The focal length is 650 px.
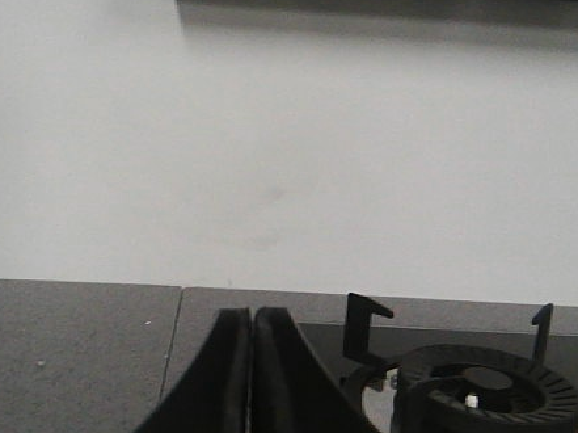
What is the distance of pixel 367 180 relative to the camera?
67.8cm

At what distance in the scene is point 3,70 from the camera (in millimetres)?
619

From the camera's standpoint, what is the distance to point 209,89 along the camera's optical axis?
642 mm

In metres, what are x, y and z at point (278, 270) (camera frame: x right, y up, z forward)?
(-0.011, -0.058, 0.690)

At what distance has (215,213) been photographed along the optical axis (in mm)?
670

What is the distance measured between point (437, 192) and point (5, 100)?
17.58 inches

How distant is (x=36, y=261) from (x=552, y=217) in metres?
0.543

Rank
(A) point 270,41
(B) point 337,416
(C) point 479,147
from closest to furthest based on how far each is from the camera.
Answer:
(B) point 337,416
(A) point 270,41
(C) point 479,147

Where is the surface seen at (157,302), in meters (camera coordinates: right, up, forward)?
(-0.127, -0.084, 0.629)

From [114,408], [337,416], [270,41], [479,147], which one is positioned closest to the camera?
[337,416]

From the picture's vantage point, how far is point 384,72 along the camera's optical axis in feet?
2.148

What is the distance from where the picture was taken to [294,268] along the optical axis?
691 millimetres

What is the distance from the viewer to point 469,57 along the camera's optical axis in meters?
0.660

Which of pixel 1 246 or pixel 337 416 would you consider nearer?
pixel 337 416

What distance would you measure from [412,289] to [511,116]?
8.17 inches

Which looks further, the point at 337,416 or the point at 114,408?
the point at 114,408

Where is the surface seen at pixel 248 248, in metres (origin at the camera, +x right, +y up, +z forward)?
(-0.042, -0.034, 0.682)

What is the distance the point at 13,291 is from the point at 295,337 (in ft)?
1.938

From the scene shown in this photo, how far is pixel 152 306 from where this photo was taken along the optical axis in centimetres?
62.1

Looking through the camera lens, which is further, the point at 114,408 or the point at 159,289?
the point at 159,289

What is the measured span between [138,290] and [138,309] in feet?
0.163

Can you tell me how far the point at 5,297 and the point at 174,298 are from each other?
0.522 feet

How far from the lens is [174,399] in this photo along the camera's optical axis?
8.4cm
